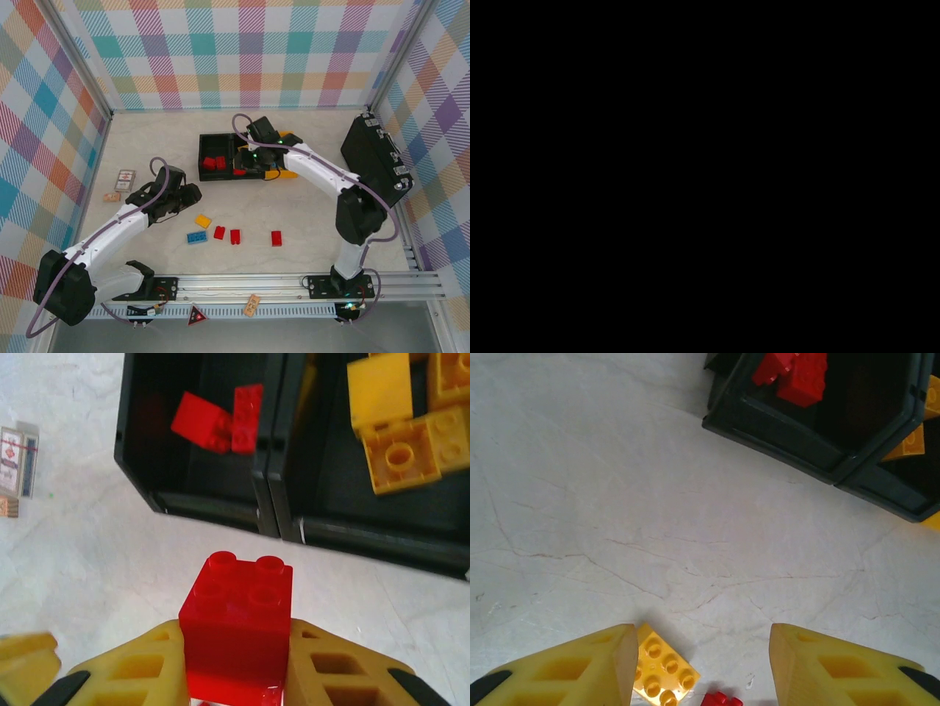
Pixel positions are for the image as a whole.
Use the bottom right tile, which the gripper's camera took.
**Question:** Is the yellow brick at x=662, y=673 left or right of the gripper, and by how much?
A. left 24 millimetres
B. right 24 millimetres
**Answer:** A. left 24 millimetres

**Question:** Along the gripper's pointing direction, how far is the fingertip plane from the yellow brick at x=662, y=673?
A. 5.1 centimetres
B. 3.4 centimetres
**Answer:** A. 5.1 centimetres

